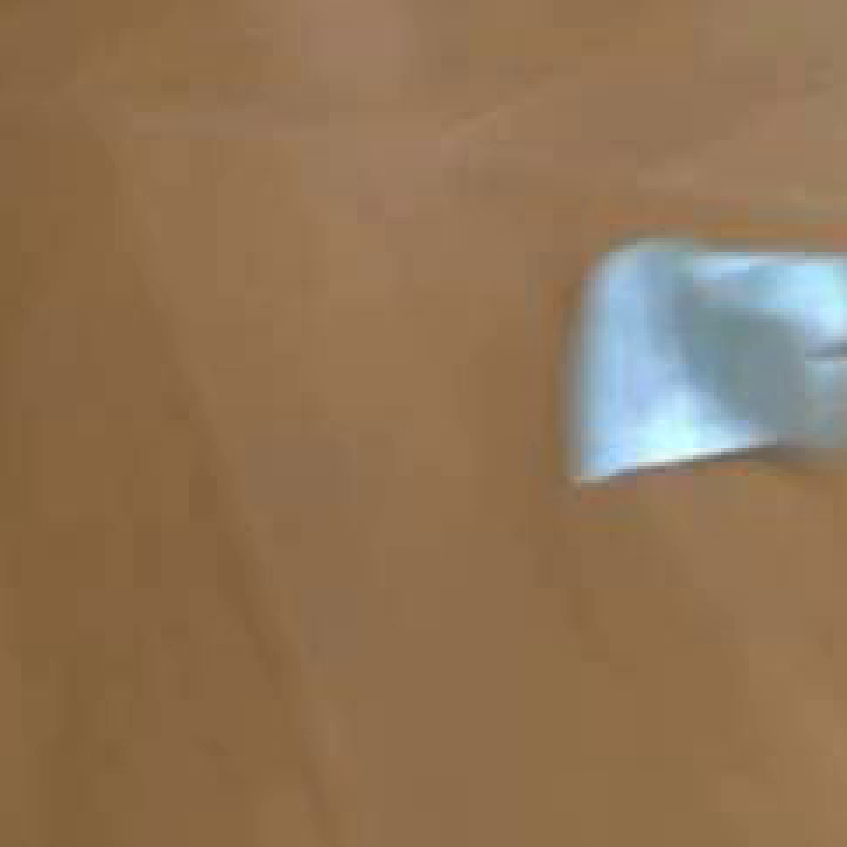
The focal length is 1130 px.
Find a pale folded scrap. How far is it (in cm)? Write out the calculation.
Position in the image: (719, 351)
Edges: (722, 250), (722, 456)
Size in the image = 456 - 250 = 206 px
Physical size ≈ 7.5 cm
Depth = focal length * physical size / size in the image = 1130 * 7.5 / 206 = 41.1 cm
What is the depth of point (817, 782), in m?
0.321
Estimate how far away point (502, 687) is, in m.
0.358
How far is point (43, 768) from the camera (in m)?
0.373
